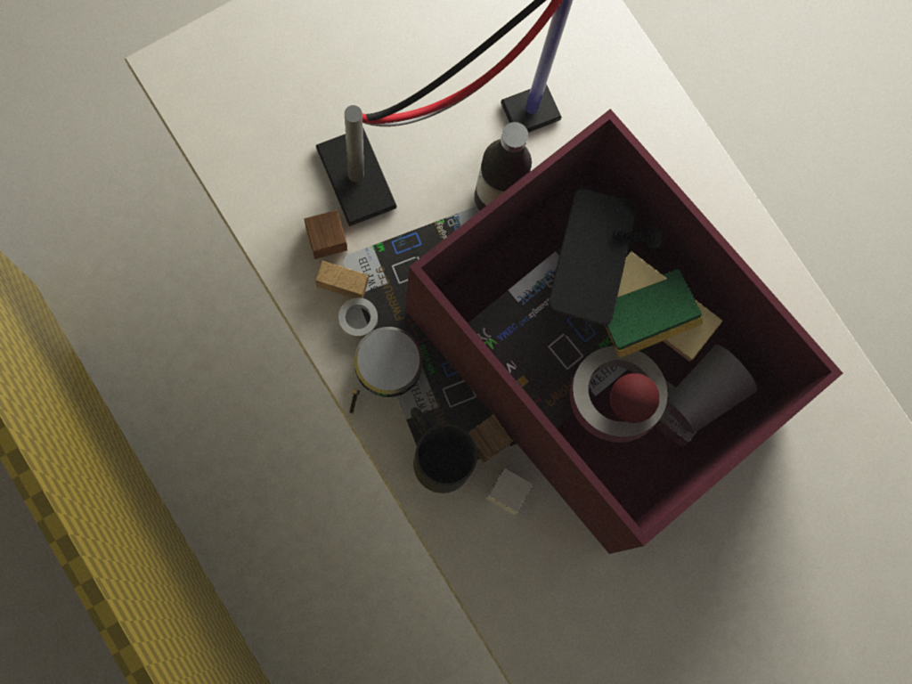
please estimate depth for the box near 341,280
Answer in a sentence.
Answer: The camera sees the box near 341,280 at a depth of 5.4 ft.
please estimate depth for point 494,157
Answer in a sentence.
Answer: The camera sees point 494,157 at a depth of 5.1 ft.
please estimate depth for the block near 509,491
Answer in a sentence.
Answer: The camera sees the block near 509,491 at a depth of 5.3 ft.
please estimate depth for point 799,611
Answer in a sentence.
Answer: The camera sees point 799,611 at a depth of 5.4 ft.
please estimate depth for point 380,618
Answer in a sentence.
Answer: The camera sees point 380,618 at a depth of 7.3 ft.
